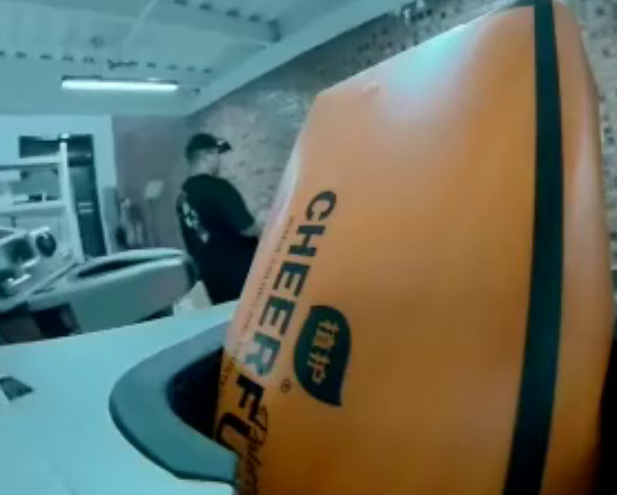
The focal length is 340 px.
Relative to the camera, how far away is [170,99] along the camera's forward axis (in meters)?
6.771

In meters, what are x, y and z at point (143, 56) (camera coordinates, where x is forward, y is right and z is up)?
(5.080, -2.930, 2.937)

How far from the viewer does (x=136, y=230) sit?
8.263 meters

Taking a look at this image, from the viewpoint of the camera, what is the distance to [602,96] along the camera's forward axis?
66.85 inches

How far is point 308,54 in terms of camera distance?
4049 mm

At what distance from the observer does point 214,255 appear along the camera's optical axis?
290.9 centimetres

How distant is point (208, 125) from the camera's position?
21.379 ft

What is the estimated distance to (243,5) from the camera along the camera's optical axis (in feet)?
12.644

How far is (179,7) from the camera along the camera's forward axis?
368.1 cm

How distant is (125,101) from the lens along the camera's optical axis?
20.897 feet
